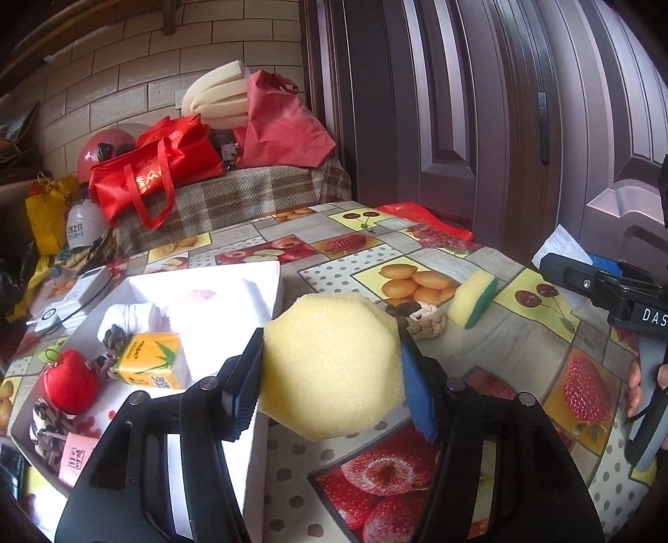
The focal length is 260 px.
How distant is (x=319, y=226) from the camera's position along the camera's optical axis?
53.4 cm

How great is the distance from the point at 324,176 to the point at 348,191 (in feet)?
0.38

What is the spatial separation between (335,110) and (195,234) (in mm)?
624

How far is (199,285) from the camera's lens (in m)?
0.30

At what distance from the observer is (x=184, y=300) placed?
0.23 meters

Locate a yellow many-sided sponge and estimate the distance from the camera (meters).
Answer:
[332, 366], 0.097 meters

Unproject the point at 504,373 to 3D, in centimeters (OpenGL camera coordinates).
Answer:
(14.8, -8.6, -17.1)

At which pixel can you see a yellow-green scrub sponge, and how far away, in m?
(474,299), 0.213 m

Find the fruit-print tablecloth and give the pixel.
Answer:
(543, 376)

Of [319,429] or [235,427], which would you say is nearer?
[235,427]

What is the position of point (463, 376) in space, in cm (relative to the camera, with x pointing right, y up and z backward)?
(11.0, -8.5, -18.0)

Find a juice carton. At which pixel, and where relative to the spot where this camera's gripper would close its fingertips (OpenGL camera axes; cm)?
(150, 359), offset (-15.4, -4.0, -4.2)

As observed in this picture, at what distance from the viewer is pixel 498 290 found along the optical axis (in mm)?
279

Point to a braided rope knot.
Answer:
(424, 322)

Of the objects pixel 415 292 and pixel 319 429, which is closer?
pixel 319 429

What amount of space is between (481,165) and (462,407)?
0.71 metres

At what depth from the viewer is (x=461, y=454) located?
47 millimetres

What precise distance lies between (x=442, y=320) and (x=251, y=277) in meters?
0.22

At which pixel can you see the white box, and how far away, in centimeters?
[255,460], 11.0 centimeters

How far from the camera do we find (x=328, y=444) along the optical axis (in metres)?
0.14

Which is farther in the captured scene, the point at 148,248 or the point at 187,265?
the point at 148,248

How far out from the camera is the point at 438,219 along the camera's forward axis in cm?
77.7

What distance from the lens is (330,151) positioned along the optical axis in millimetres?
696
